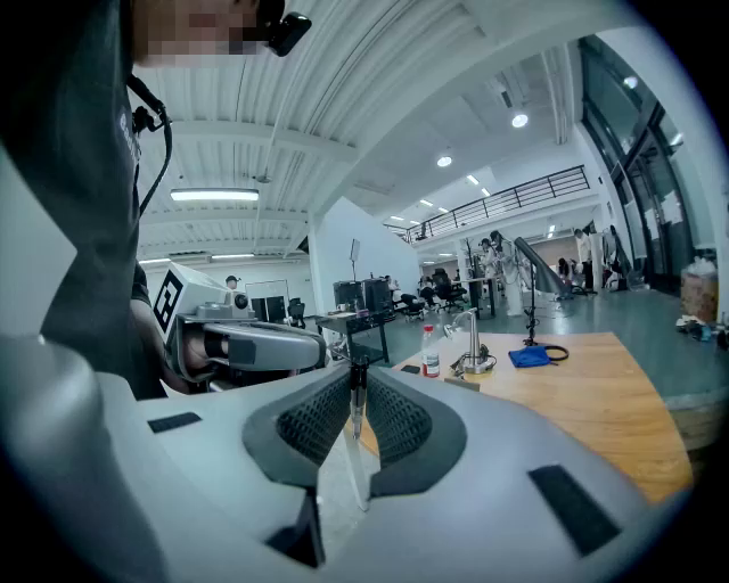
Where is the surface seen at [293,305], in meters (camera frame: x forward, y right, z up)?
(3.992, -1.726, -0.433)

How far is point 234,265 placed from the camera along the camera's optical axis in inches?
162.20

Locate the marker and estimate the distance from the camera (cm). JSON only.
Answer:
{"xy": [358, 402], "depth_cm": 9.9}

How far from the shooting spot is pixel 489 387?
466mm

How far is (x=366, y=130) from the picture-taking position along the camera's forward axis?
1.560 meters

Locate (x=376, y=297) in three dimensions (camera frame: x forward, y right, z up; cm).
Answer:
(380.8, 27.1, -21.9)

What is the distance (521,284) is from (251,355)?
3.703 m

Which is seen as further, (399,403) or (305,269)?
(305,269)

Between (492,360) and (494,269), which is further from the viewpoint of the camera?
(494,269)

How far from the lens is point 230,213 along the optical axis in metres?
2.730

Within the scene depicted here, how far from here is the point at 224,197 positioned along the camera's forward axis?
6.031 ft

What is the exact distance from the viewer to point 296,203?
10.042 ft

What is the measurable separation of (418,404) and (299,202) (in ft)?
12.107

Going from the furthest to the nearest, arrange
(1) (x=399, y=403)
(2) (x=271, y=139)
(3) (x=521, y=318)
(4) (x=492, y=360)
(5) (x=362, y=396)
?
(3) (x=521, y=318) → (2) (x=271, y=139) → (4) (x=492, y=360) → (5) (x=362, y=396) → (1) (x=399, y=403)

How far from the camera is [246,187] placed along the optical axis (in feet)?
6.977

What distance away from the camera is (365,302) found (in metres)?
3.754

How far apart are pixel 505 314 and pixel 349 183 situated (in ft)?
11.628

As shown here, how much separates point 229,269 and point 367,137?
15.310ft
